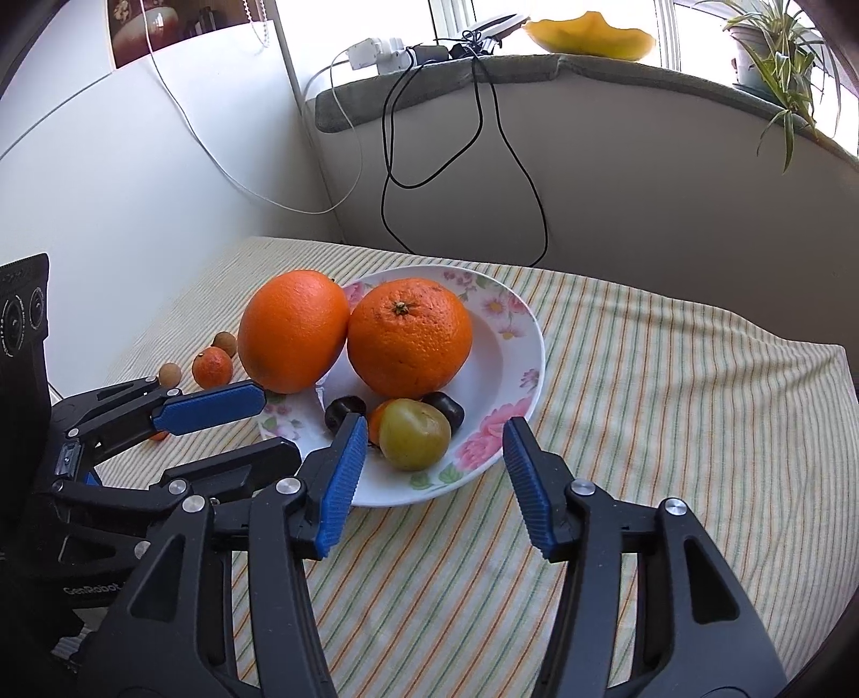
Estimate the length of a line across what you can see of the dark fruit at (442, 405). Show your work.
Physical size ≈ 2.3 cm
Edges: (430, 393), (461, 424)
Size in pixels = √((461 - 430)² + (424 - 393)²) = 44 px
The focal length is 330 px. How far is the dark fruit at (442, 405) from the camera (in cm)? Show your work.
Depth = focal length · physical size / size in pixels = 330 · 2.3 / 44 = 17.2 cm
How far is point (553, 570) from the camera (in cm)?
11.8
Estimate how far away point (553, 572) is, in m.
0.12
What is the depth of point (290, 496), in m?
0.07
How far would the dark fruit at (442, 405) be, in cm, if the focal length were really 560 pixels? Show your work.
Depth = focal length · physical size / size in pixels = 560 · 2.3 / 44 = 29.3 cm
